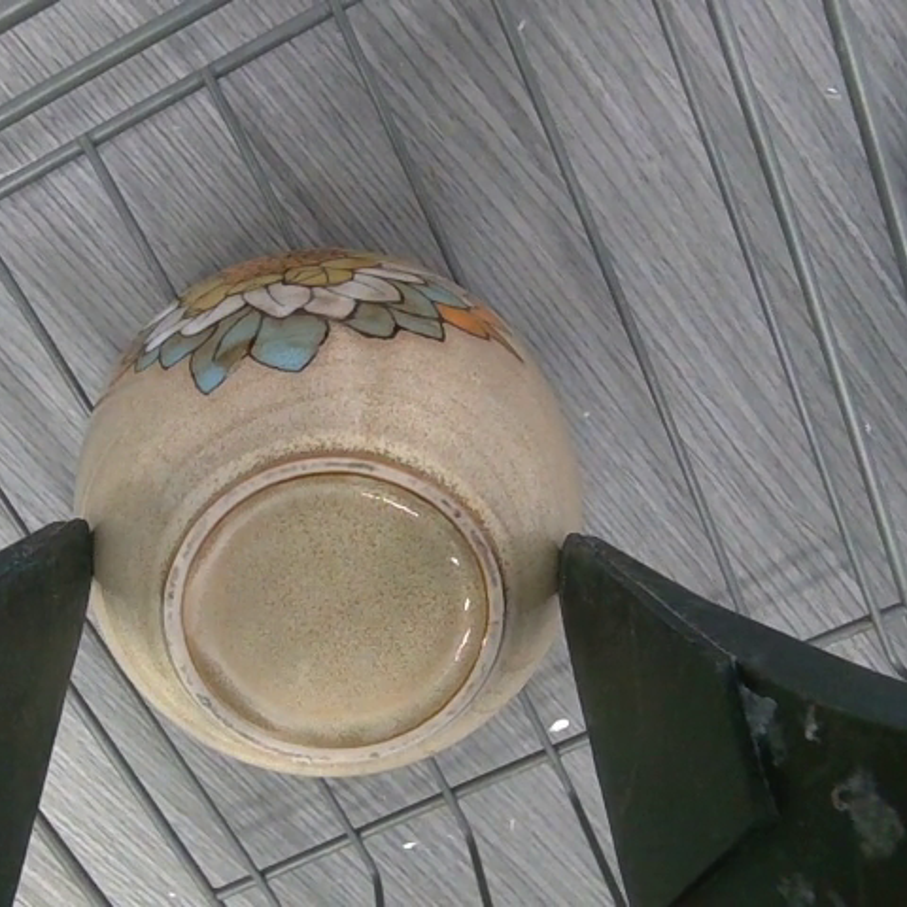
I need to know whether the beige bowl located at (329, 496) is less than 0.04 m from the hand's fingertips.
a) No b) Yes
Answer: b) Yes
